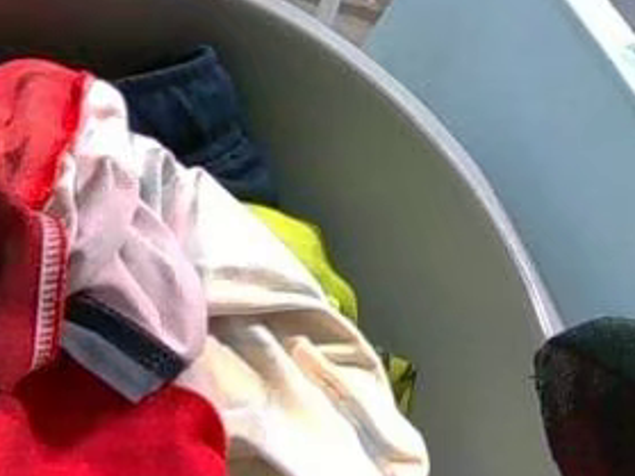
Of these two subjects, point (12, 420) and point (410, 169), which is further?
point (410, 169)

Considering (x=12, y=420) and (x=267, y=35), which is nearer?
(x=12, y=420)

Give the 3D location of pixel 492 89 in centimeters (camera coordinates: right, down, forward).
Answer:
(7.6, -6.5, 42.6)

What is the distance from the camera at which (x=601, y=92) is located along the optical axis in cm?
38.7

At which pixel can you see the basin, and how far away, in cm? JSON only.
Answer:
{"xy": [485, 322], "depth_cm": 39.1}

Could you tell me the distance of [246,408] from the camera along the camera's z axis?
1.011 feet

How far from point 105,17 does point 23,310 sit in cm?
19.0

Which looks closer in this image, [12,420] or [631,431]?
[631,431]

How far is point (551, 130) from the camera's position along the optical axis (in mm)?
404

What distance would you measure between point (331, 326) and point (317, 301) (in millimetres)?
11

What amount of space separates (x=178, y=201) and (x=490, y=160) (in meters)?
0.152

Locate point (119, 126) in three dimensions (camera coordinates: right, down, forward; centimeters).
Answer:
(-7.5, -4.2, 34.3)

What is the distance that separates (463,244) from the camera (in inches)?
15.81

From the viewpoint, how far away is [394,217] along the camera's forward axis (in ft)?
1.374

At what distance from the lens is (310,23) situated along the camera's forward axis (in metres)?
0.406

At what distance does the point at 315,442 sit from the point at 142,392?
3.21 inches

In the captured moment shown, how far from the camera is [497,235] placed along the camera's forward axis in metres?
0.392

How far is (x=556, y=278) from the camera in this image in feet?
1.312
